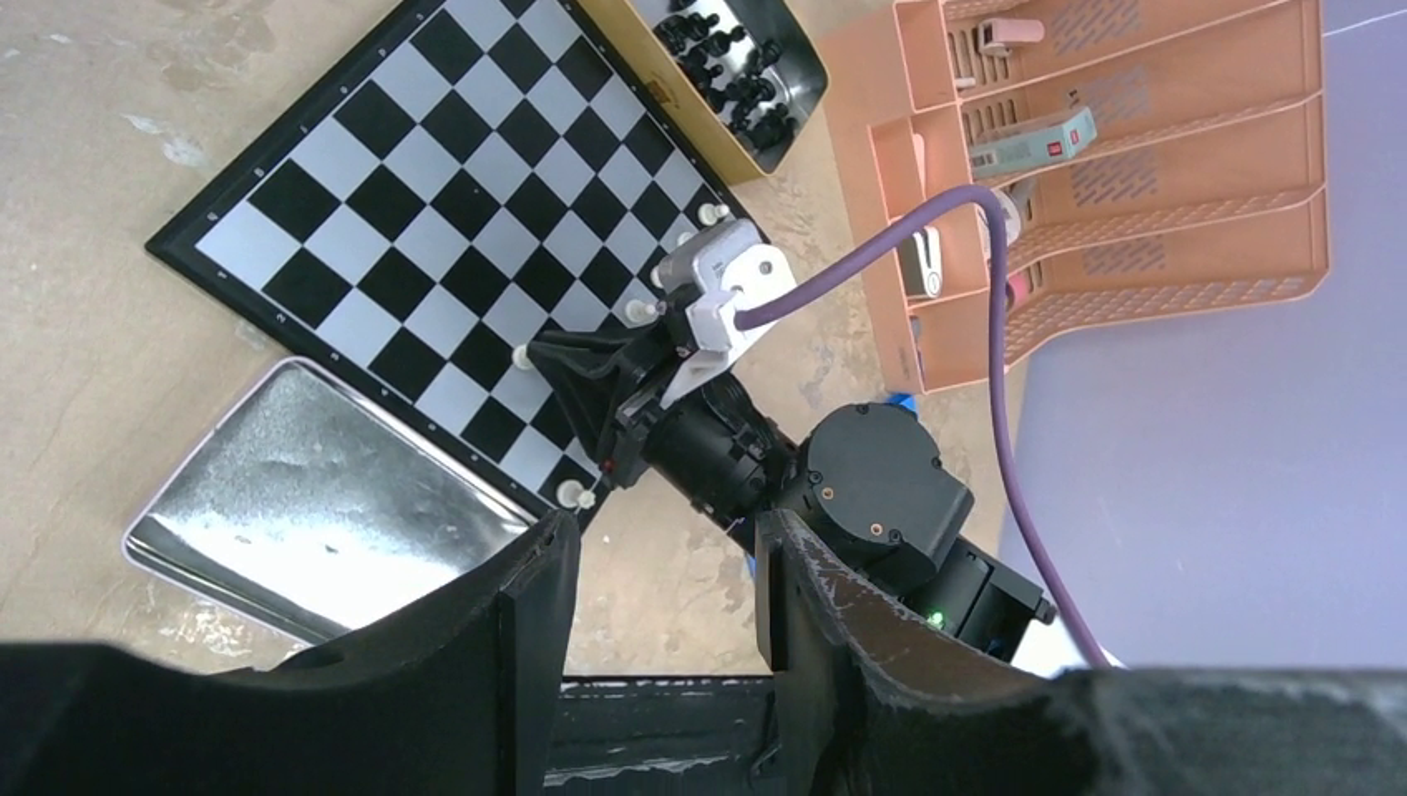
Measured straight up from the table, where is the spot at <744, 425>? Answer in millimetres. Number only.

185

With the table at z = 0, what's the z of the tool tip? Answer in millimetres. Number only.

320

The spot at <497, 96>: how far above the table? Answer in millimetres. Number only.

17

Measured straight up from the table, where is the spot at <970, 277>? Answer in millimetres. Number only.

76

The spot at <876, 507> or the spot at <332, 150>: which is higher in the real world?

spot at <876, 507>

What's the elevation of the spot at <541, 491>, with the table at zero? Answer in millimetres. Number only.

16

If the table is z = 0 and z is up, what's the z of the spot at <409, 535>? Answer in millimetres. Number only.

0

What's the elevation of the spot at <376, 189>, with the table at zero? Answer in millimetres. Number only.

17

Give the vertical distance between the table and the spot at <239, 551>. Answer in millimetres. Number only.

0

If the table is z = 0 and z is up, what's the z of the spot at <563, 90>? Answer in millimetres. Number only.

17

